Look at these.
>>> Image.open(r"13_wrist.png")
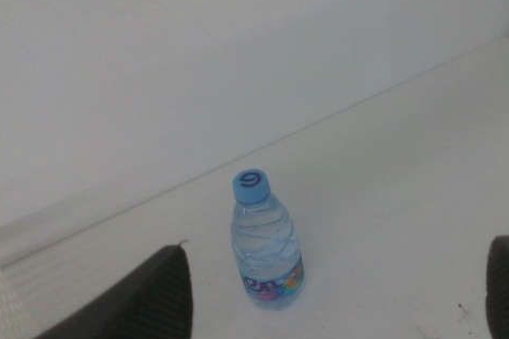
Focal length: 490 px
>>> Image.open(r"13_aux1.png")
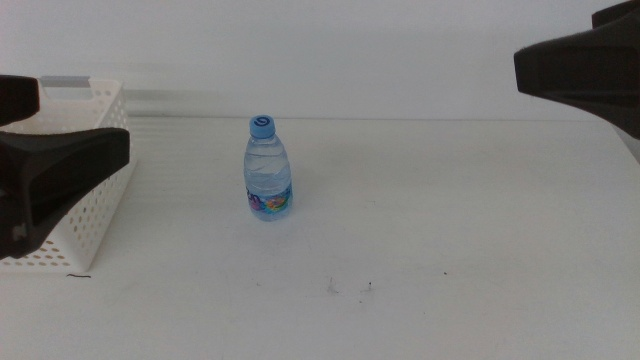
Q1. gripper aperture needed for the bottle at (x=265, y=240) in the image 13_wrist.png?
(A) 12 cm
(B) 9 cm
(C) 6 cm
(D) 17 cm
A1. C

